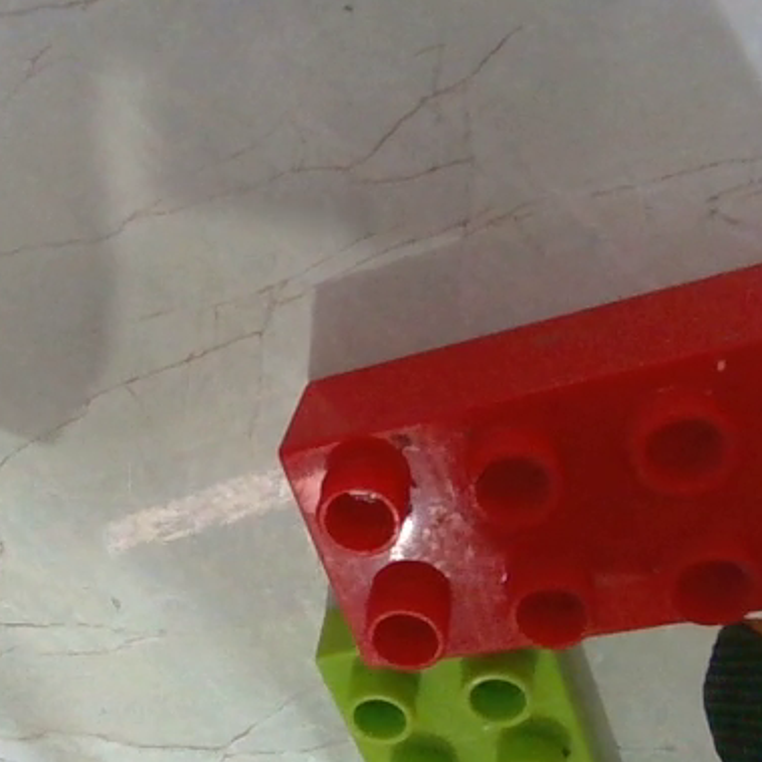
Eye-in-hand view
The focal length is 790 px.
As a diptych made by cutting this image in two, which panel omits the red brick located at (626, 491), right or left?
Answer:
left
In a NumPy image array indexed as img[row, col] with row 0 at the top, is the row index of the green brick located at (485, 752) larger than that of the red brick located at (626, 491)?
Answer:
yes
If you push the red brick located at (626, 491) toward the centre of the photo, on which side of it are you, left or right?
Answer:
right
